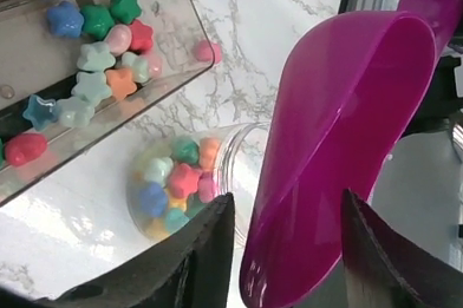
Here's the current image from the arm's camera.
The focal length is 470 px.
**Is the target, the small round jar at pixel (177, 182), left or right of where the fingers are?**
To reach the small round jar at pixel (177, 182), the hand has to go left.

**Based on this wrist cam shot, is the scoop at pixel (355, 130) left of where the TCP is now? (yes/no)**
No.

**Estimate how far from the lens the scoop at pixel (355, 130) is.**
Measured from the camera, the scoop at pixel (355, 130) is 6.9 inches away.

